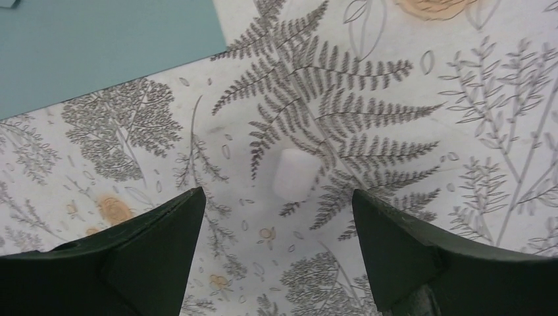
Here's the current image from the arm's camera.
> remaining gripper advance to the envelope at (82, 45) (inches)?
About 2.6 in.
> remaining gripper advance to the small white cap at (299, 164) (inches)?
About 0.6 in.
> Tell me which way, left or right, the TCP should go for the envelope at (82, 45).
That's left.
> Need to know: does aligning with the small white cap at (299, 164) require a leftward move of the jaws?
No
